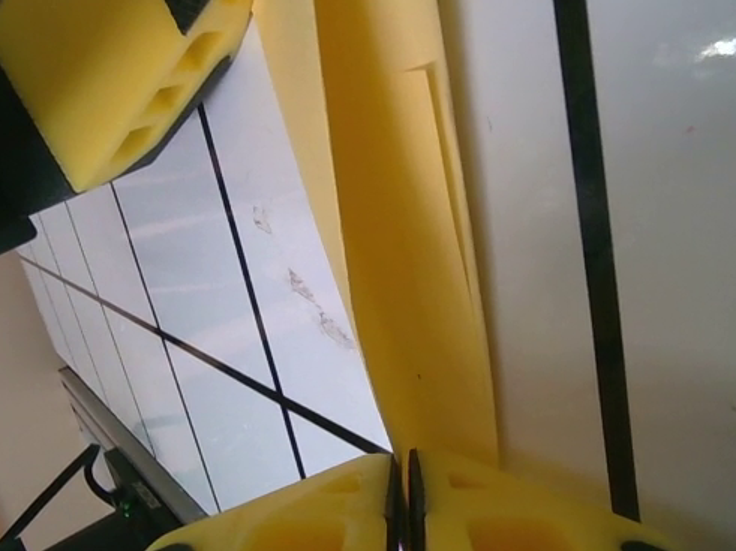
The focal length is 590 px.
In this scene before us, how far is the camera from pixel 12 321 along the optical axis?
0.592m

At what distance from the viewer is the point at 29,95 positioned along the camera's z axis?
105 mm

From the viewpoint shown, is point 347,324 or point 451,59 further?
point 347,324

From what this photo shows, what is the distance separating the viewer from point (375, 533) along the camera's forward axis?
6.7 cm

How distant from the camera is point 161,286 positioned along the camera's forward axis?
0.216 m

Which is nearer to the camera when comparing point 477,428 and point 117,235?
point 477,428

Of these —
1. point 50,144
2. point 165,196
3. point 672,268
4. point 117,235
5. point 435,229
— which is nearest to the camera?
point 672,268

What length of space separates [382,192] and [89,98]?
55 mm

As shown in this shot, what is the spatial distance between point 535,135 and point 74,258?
1.066 feet

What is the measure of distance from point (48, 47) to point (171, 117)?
0.025 meters

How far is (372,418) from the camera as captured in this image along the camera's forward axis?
124 mm

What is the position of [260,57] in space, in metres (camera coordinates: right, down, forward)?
(-0.020, -0.041, 0.110)

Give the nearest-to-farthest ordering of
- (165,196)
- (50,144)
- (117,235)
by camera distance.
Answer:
(50,144) → (165,196) → (117,235)

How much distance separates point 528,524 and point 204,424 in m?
0.185

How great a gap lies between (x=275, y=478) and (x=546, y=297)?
0.137 metres

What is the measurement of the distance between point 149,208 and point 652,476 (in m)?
0.170

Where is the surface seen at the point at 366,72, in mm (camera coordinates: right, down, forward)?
(0, -28, 81)

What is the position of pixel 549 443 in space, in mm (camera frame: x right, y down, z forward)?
(26, 24, 84)

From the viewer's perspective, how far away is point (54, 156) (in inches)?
4.35

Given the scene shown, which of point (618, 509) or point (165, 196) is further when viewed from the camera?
point (165, 196)

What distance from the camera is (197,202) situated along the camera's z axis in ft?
0.525

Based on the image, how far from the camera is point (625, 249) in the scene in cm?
6.4

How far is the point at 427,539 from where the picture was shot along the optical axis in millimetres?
64
